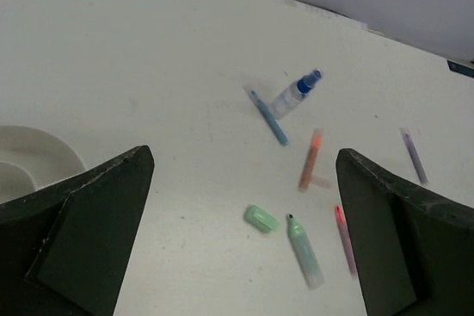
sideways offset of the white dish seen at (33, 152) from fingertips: left by 22.0 centimetres
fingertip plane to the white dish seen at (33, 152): 10.3 centimetres
